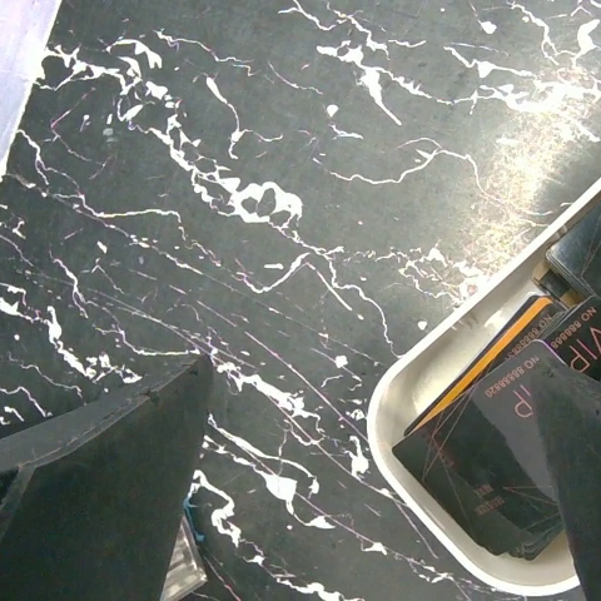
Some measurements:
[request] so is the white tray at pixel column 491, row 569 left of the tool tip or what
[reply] no
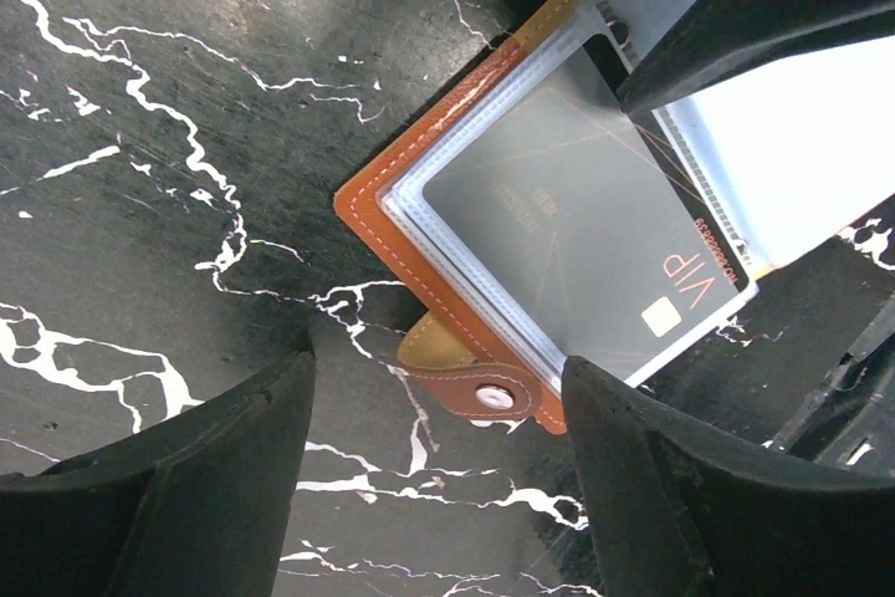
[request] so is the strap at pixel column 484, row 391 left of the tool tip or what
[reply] no
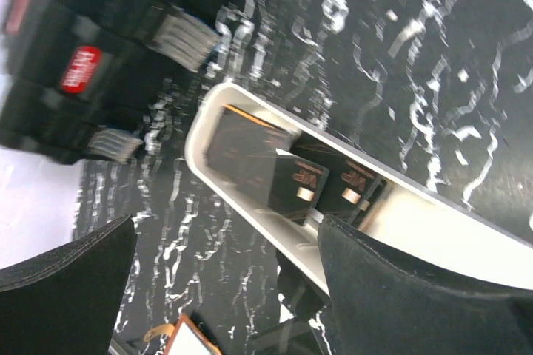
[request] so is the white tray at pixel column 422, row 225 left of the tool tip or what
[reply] no
